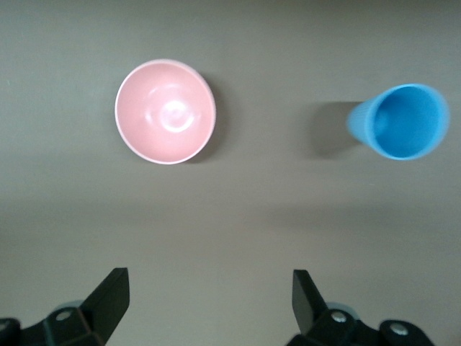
<question>Work out whether, in its camera frame, the gripper shifts up or down to point straight at the pink bowl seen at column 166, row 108.</question>
<answer>Up</answer>
<question>For the next grasp on the pink bowl, shift left or shift right?</question>
<answer>Left</answer>
<question>If I'm looking through this camera, how far away is the pink bowl? Roughly is fine. Don't use digits.</question>
<answer>Forty-one centimetres</answer>
